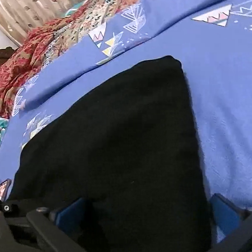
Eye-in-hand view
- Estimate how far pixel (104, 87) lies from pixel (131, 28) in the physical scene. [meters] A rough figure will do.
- 0.37m
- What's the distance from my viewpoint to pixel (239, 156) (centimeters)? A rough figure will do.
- 13cm
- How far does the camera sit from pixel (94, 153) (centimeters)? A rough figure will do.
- 17cm
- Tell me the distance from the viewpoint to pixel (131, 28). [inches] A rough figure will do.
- 20in
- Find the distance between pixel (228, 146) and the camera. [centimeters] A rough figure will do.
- 15cm
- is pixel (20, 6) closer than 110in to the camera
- yes
